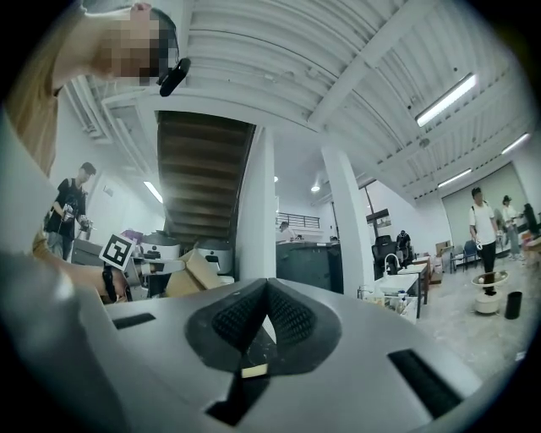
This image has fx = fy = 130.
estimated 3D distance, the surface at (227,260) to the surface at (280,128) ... 181 centimeters
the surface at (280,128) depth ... 143 centimeters
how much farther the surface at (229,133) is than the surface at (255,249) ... 37 centimeters
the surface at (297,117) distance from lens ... 134 centimeters
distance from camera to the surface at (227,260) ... 157 centimeters
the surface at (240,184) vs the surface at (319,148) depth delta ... 39 centimeters
